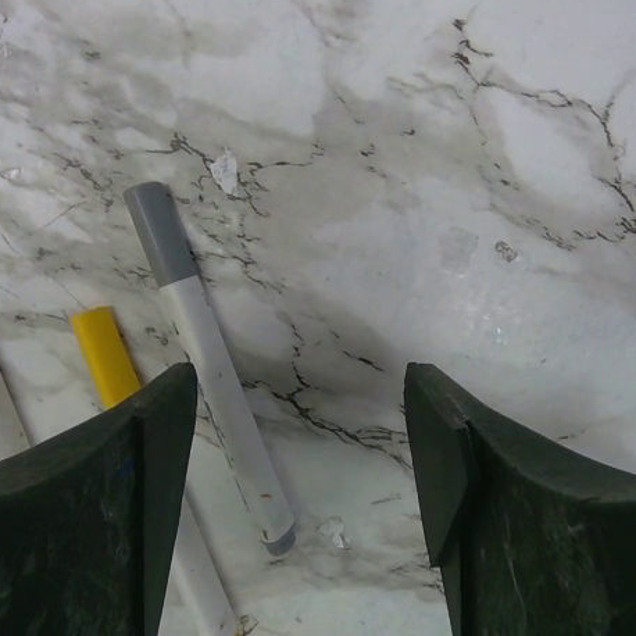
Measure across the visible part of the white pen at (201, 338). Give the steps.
Actual size ≈ 12.4 cm
Edges: (142, 184), (283, 553)
Apparent size = √((283 - 142)² + (553 - 184)²) = 395 px
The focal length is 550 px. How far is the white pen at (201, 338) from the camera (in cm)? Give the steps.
Depth = focal length · actual size / apparent size = 550 · 12.4 / 395 = 17.3 cm
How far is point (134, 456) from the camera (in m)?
0.10
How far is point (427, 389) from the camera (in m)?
0.12
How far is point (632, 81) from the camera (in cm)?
16.7
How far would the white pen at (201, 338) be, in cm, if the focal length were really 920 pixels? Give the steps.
Depth = focal length · actual size / apparent size = 920 · 12.4 / 395 = 28.9 cm
